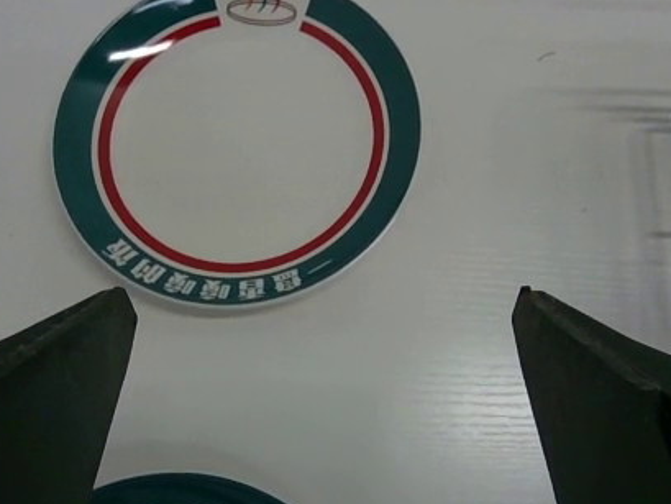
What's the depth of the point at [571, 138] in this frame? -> 35.7 cm
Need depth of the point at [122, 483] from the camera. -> 30.4 cm
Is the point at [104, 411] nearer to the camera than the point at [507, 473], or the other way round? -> The point at [104, 411]
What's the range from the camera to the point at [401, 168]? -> 34.9 cm
